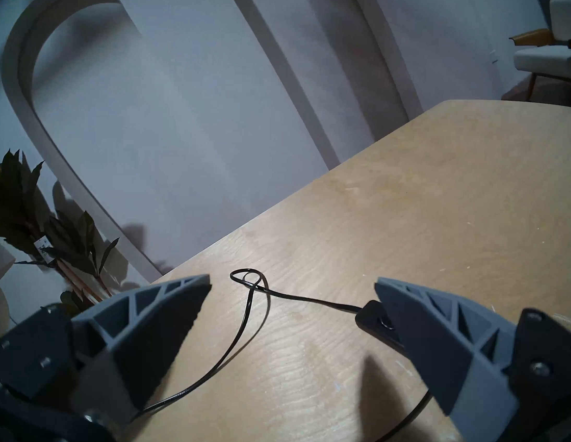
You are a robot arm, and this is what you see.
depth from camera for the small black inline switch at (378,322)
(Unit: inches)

7.6 inches

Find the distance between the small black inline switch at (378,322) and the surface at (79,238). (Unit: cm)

161.0 centimetres

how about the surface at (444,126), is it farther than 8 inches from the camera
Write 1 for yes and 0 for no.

1

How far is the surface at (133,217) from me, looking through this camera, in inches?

61.4 inches

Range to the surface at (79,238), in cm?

126.8 centimetres

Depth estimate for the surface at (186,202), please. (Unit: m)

1.606 metres

